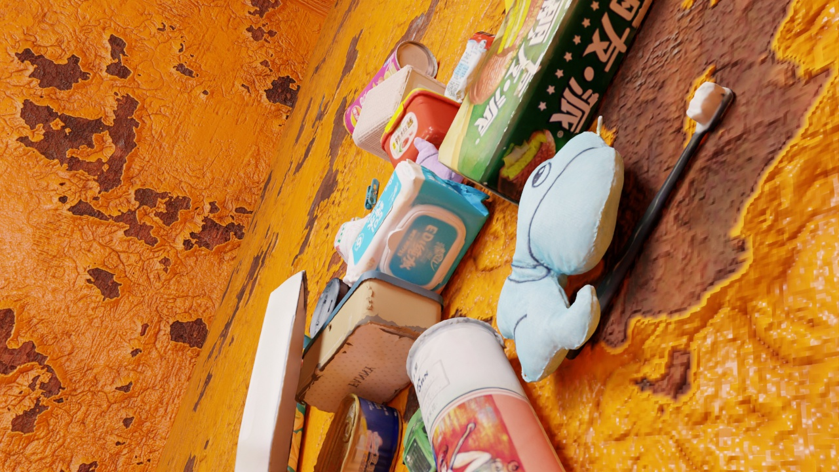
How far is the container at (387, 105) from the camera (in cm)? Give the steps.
Edge pixels: (422, 72), (360, 148)
Actual size parallel to the image plane ≈ 12.7 cm
Apparent size = sqrt((422 - 360)^2 + (148 - 72)^2) = 98 px
Focal length ≈ 600 px
Depth = focal length * actual size / apparent size = 600 * 12.7 / 98 = 77.8 cm
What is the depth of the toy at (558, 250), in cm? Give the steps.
Edge pixels: (580, 133), (536, 381)
Actual size parallel to the image plane ≈ 16.2 cm
Apparent size = sqrt((580 - 536)^2 + (381 - 133)^2) = 252 px
Depth = focal length * actual size / apparent size = 600 * 16.2 / 252 = 38.6 cm
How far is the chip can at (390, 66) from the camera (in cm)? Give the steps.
Edge pixels: (343, 119), (435, 57)
Actual size parallel to the image plane ≈ 17.7 cm
Apparent size = sqrt((435 - 343)^2 + (119 - 57)^2) = 111 px
Depth = focal length * actual size / apparent size = 600 * 17.7 / 111 = 95.7 cm
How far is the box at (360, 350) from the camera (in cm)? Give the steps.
Edge pixels: (392, 276), (326, 412)
Actual size parallel to the image plane ≈ 14.3 cm
Apparent size = sqrt((392 - 326)^2 + (412 - 276)^2) = 151 px
Depth = focal length * actual size / apparent size = 600 * 14.3 / 151 = 56.8 cm
